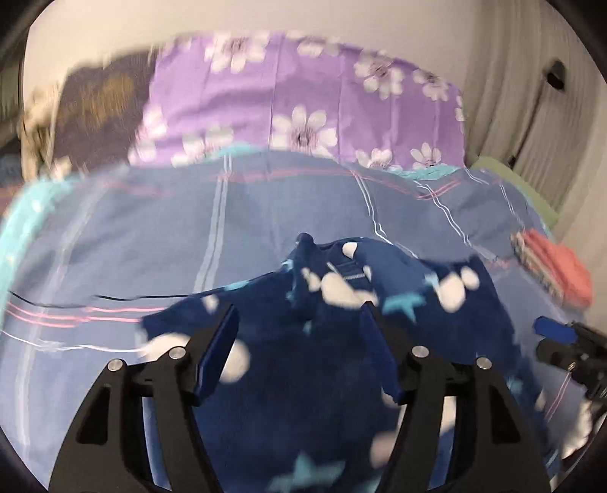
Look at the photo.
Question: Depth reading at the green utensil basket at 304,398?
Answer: Not in the image.

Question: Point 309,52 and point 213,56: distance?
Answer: 0.363m.

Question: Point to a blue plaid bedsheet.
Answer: 152,243

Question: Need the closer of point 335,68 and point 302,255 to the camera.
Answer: Point 302,255.

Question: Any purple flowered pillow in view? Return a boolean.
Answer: True

